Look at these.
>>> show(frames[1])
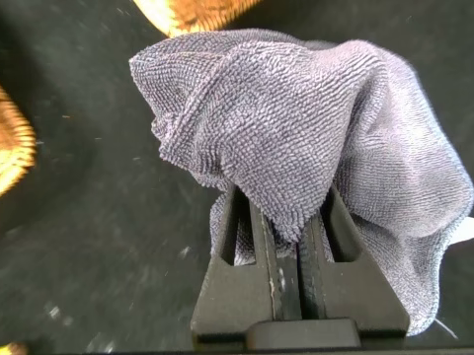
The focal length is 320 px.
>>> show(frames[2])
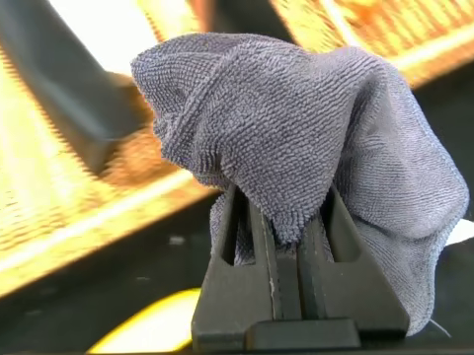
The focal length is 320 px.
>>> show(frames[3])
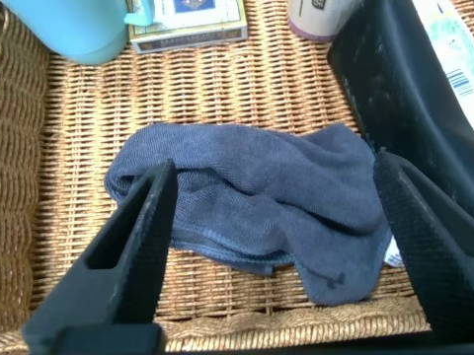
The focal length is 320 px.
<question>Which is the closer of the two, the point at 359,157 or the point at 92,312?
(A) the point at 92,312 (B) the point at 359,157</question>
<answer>A</answer>
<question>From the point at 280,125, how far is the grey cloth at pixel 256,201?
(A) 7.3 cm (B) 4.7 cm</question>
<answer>A</answer>
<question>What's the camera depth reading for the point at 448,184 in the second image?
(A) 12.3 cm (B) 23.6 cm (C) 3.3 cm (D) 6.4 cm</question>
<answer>A</answer>
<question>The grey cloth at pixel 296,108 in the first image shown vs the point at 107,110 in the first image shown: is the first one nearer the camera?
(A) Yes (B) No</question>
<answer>A</answer>
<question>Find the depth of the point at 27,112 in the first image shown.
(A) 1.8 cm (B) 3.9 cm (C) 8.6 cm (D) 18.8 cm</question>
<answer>D</answer>
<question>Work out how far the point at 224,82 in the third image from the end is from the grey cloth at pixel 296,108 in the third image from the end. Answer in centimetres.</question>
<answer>1.9 cm</answer>
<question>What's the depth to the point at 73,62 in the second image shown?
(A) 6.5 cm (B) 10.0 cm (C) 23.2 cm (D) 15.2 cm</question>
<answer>C</answer>
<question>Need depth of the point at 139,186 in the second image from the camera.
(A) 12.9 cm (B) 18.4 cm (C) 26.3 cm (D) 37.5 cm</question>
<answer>C</answer>
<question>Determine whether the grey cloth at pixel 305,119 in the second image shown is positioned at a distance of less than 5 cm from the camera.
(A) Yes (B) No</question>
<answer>B</answer>
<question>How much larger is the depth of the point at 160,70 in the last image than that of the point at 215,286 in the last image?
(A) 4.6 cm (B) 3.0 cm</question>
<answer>A</answer>
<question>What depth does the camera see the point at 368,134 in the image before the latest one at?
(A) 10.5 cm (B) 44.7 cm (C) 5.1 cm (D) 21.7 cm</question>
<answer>A</answer>
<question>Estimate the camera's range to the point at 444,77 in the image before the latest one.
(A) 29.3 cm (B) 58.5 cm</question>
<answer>A</answer>
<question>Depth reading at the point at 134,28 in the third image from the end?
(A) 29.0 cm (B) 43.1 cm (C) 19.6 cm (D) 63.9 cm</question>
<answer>C</answer>
